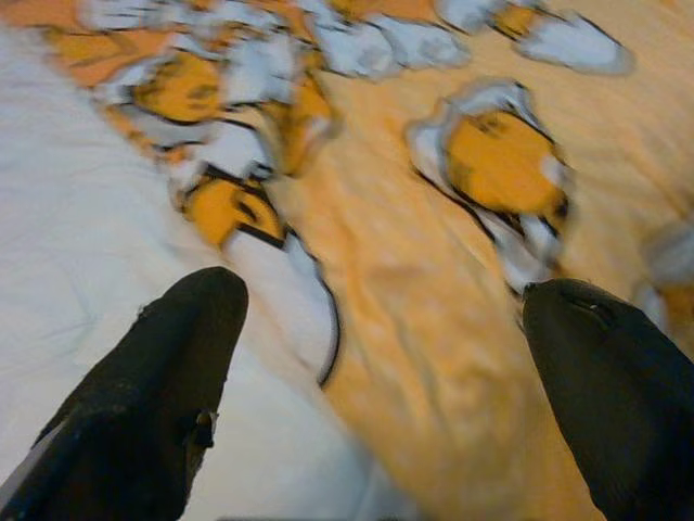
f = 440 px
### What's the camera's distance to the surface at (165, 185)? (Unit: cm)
Seen from the camera, the surface at (165, 185) lies at a depth of 40.5 centimeters.

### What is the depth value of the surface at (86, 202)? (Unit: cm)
The depth of the surface at (86, 202) is 39.9 centimeters.

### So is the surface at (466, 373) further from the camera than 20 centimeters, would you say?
Yes

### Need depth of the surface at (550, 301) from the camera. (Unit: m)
The surface at (550, 301) appears at a camera distance of 0.090 meters.

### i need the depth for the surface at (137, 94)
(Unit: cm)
Relative to the camera, the surface at (137, 94) sits at a depth of 48.0 centimeters.

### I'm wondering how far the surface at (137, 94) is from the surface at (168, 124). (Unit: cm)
As the crow flies, the surface at (168, 124) to the surface at (137, 94) is 7.8 centimeters.

